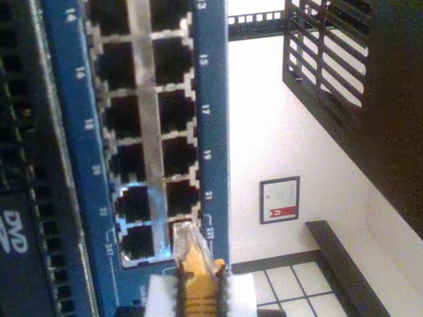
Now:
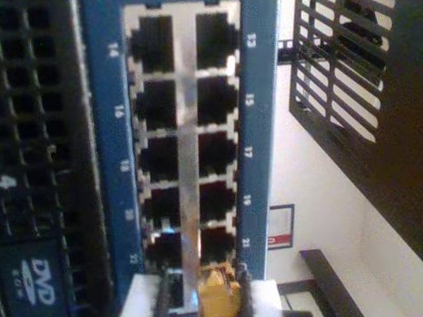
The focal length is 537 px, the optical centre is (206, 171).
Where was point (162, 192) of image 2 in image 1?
[127, 149]
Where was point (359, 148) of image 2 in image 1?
[349, 116]
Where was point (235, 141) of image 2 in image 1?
[193, 99]
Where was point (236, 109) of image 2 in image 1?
[192, 68]
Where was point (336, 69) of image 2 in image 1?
[325, 37]
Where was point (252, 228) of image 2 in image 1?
[214, 181]
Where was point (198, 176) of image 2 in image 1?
[160, 132]
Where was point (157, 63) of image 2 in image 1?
[114, 26]
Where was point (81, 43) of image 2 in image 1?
[37, 8]
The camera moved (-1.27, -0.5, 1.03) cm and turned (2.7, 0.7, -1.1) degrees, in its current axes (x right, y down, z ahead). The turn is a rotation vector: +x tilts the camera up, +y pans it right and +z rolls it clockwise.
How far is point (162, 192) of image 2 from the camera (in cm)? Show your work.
Match in image 1: (127, 149)
Lens distortion: small
With the camera's turn undone = (127, 149) rotated by (-2.7, -0.7, 1.1) degrees = (121, 173)
Shift in x = 121 - 162 = -41 px
Pixels from centre = 121 - 206 = -85 px
Depth = (focal length × move right - pixels from centre × move ahead) / shift = (537 × (-1.27) - (-85) × 1.03) / (-41) = (-681.99 - (-87.55)) / (-41) = -594.44 / (-41) = 14.5 cm
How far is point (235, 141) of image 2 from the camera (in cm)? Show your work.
Match in image 1: (193, 99)
Lens distortion: small
With the camera's turn undone = (193, 99) rotated by (-2.7, -0.7, 1.1) degrees = (188, 124)
Shift in x = 188 - 235 = -47 px
Pixels from centre = 188 - 206 = -18 px
Depth = (focal length × move right - pixels from centre × move ahead) / shift = (537 × (-1.27) - (-18) × 1.03) / (-47) = (-681.99 - (-18.54)) / (-47) = -663.45 / (-47) = 14.1 cm
